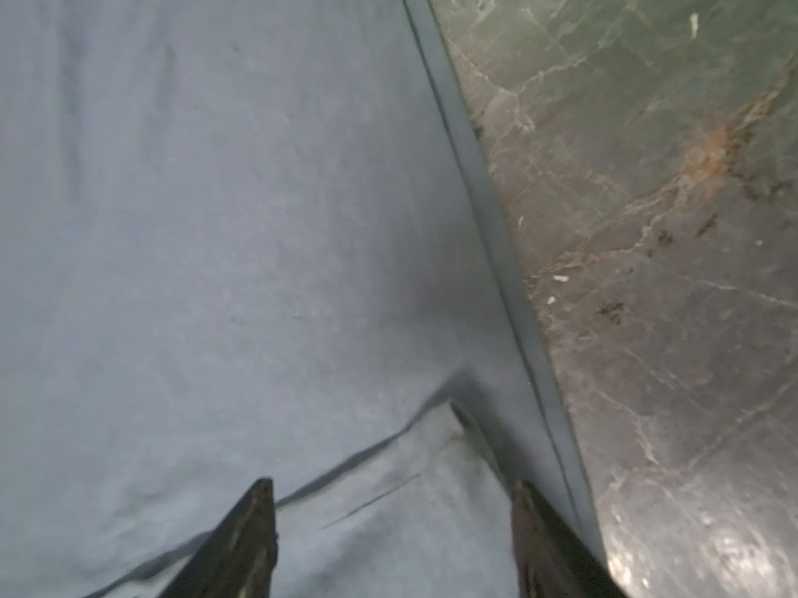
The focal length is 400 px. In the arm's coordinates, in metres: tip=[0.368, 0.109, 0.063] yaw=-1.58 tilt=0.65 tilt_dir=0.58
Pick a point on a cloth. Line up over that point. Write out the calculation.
Cloth: pixel (177, 285)
Where the gripper would land: (445, 432)
Offset right in the image ≈ -0.127 m
Offset up in the image ≈ 0.050 m
Image right, in the arm's axes = (cos(yaw), sin(yaw)) = (cos(-1.58), sin(-1.58)) = (-0.009, -1.000)
Image up, in the arm's axes = (-sin(yaw), cos(yaw)) = (1.000, -0.009)
Move = offset right × image right + offset up × image up = -0.127 × (-0.009, -1.000) + 0.050 × (1.000, -0.009) = (0.051, 0.127) m
New position = tip + move = (0.368, 0.109) + (0.051, 0.127) = (0.419, 0.236) m
Length of the move = √(0.051² + 0.127²) = 0.137 m
Lined up before moving (within 0.02 m)? 0.137 ≥ 0.02, so no
